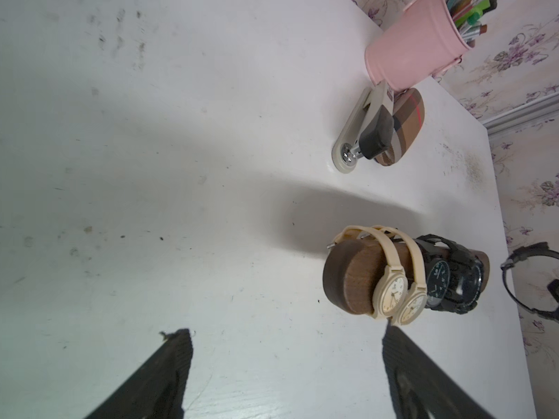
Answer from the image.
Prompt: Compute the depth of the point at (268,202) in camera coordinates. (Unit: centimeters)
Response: 23.1 cm

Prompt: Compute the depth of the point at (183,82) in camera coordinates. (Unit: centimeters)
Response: 20.8 cm

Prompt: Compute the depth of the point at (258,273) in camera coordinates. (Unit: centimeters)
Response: 21.4 cm

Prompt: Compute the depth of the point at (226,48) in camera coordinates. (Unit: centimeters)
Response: 23.7 cm

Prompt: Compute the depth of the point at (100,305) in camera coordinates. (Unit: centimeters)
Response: 15.5 cm

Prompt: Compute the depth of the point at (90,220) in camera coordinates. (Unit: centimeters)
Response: 16.0 cm

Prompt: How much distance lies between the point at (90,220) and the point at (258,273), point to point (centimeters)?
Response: 12.8 cm

